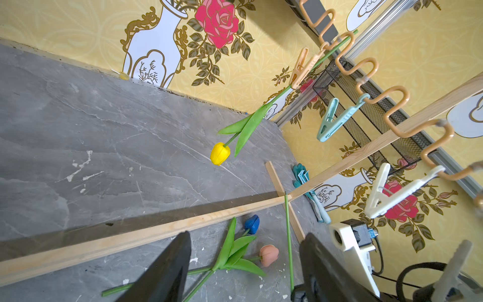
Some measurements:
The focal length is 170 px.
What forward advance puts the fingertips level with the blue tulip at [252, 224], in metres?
Close to 0.21 metres.
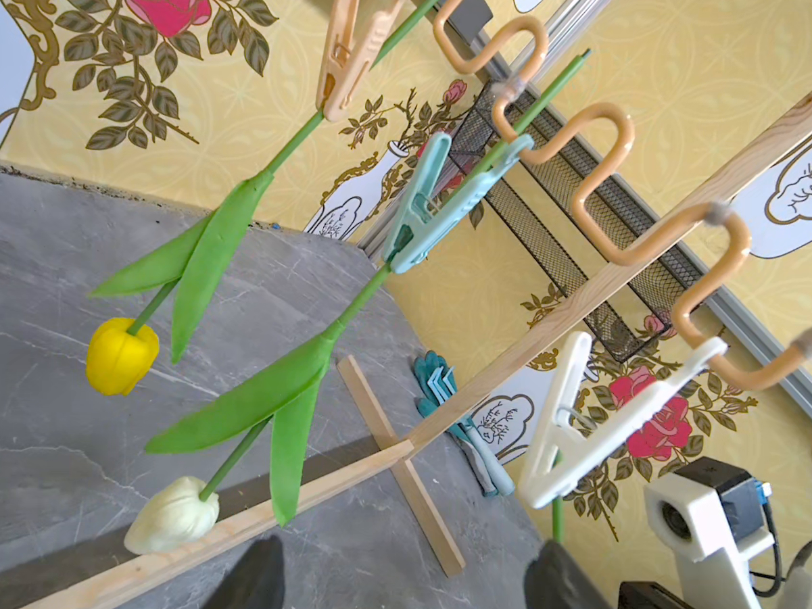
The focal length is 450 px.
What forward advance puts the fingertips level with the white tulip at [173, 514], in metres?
Close to 0.11 metres.
